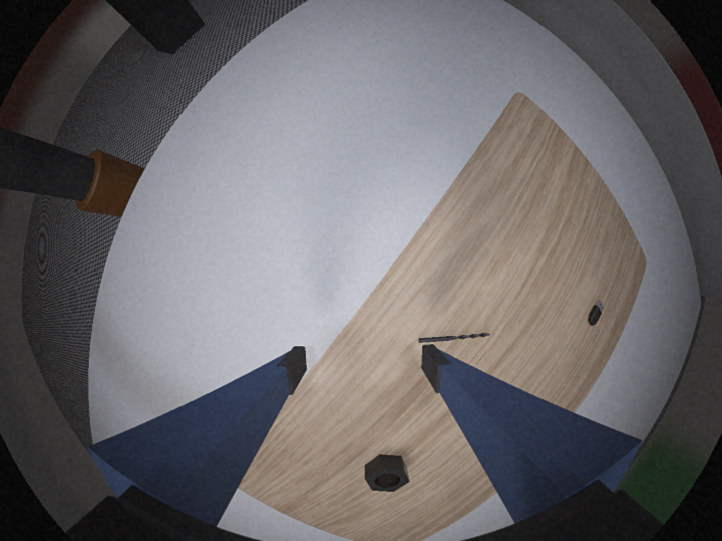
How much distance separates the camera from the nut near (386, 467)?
173 millimeters
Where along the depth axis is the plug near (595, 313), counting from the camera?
174 millimeters
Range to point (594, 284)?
181 millimeters
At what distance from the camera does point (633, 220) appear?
177 millimeters
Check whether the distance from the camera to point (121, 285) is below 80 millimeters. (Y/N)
N
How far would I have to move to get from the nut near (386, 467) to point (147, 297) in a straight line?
292 millimeters
